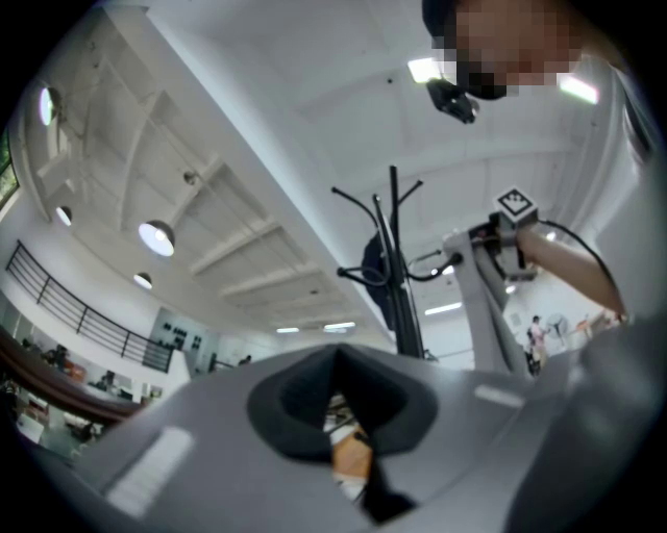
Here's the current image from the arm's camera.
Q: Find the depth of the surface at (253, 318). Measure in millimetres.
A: 6086 millimetres.
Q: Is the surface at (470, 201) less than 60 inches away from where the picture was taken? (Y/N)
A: N.
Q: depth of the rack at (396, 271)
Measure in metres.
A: 0.321 metres.
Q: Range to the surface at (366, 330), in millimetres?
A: 5858 millimetres.
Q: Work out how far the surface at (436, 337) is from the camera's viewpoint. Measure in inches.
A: 185.6 inches.
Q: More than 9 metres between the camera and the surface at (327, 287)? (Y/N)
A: N.
